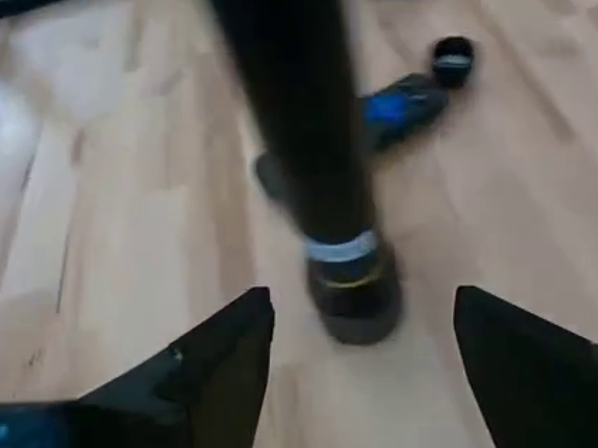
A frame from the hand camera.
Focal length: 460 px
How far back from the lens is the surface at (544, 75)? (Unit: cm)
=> 31.7 cm, roughly.
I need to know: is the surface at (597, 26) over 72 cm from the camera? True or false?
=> false
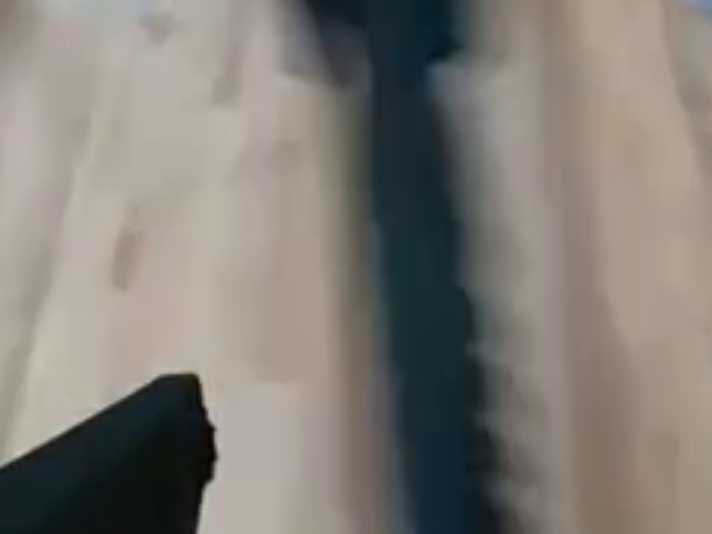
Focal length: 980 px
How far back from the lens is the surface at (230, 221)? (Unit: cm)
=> 47.6 cm, roughly.
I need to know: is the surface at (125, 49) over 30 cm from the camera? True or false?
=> true
